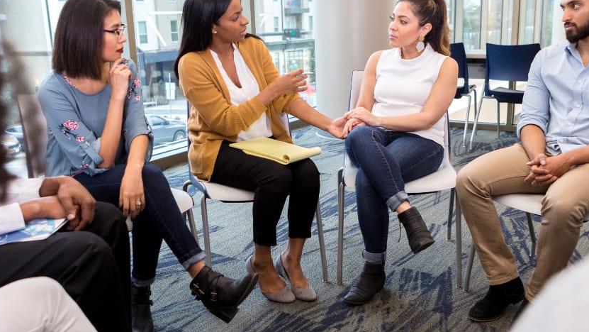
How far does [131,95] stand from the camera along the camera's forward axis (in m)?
2.21

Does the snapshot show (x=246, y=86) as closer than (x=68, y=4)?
No

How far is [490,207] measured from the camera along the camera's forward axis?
2178 mm

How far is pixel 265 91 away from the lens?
238 centimetres

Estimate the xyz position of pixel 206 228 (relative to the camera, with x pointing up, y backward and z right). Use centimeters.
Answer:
(-25, -237, -36)

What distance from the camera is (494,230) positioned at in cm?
218

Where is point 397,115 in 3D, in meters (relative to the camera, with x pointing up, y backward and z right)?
(0.22, -2.59, 0.46)

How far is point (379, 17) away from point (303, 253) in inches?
125

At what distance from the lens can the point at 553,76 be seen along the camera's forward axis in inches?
92.8

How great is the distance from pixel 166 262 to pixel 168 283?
266 mm

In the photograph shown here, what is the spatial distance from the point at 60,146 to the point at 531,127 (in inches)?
71.2

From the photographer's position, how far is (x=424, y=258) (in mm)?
2755

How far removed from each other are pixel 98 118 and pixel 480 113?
4882 millimetres

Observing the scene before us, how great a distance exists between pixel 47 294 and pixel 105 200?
0.88 meters

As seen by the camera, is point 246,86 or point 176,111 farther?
point 176,111

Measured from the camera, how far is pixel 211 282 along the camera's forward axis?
78.7 inches

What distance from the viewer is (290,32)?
240 inches

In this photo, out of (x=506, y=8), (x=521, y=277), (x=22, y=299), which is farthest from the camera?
(x=506, y=8)

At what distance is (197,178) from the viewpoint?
240 cm

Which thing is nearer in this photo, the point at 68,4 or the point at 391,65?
the point at 68,4

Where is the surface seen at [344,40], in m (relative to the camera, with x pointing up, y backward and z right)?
(1.15, -5.38, 0.45)

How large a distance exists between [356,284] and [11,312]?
1.51m

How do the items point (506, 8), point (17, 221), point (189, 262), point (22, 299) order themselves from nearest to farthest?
1. point (22, 299)
2. point (17, 221)
3. point (189, 262)
4. point (506, 8)
